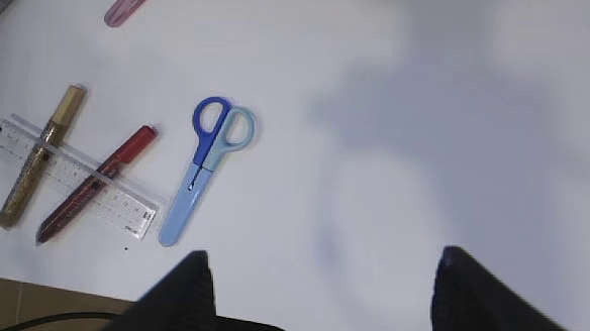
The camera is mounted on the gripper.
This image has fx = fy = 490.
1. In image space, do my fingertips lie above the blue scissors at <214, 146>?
no
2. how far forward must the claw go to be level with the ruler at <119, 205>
25.2 centimetres
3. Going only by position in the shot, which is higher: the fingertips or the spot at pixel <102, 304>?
the fingertips
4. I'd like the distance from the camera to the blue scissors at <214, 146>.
38.2 centimetres
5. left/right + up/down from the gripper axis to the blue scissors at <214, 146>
7.7 centimetres left and 7.6 centimetres down
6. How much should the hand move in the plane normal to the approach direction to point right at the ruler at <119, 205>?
15.6 centimetres left and 12.5 centimetres down
